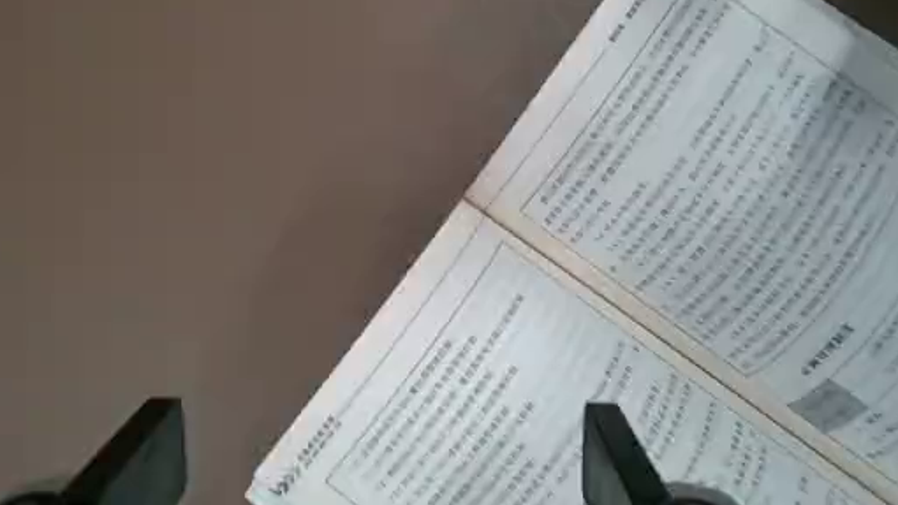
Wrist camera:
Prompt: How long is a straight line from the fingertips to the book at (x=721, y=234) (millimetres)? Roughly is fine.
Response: About 190 mm.

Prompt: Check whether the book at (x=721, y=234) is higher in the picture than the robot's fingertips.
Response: Yes.

